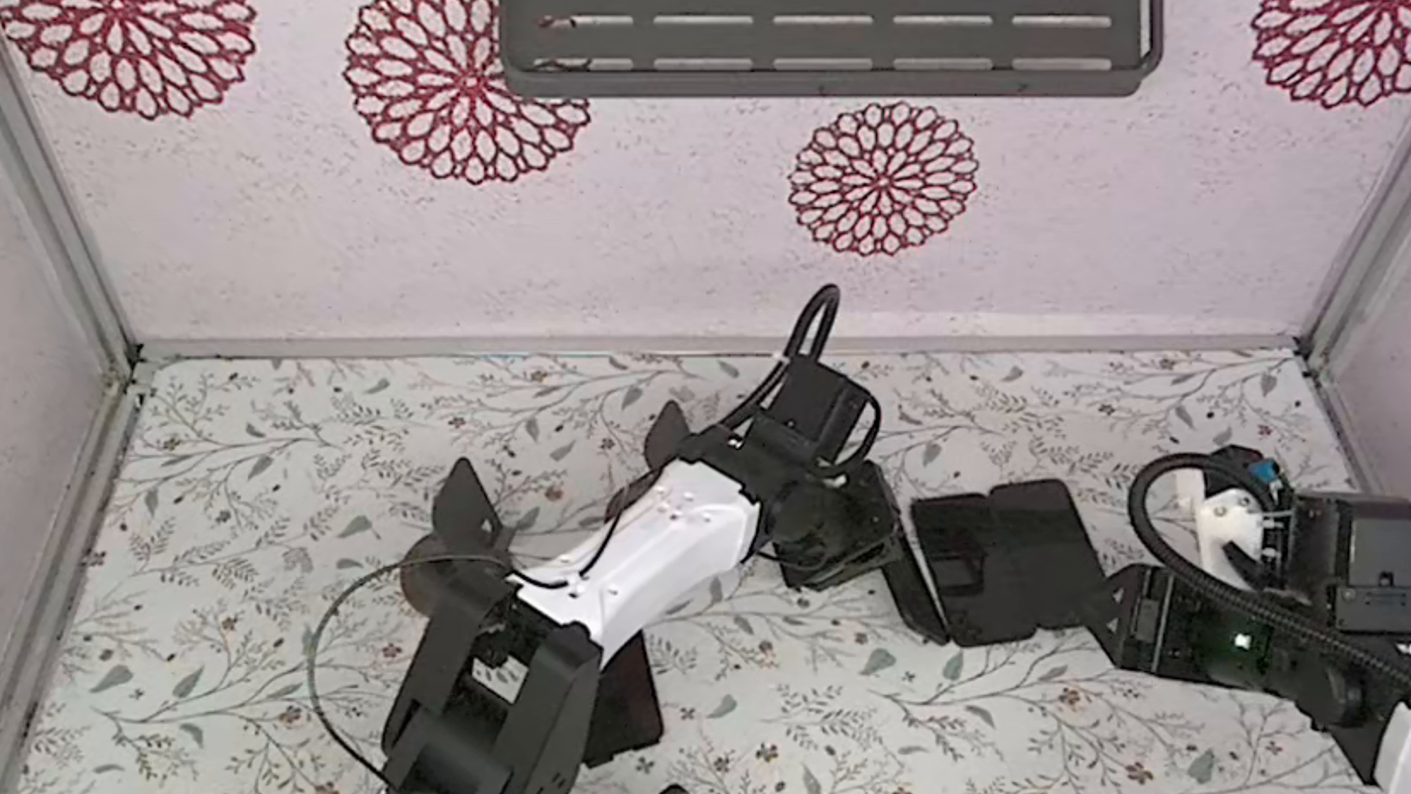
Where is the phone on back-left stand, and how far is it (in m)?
(1023, 541), 1.118 m
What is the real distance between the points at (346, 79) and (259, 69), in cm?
7.1
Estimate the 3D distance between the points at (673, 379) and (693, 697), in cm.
34.9
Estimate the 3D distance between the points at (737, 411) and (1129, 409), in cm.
49.4
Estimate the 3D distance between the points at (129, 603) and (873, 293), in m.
0.736
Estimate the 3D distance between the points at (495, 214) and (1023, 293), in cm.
52.0
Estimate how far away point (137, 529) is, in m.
1.100
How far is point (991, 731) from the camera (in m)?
0.981
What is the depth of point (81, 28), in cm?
101.8
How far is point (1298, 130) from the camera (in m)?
1.111
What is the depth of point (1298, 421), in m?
1.185
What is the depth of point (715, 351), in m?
1.253
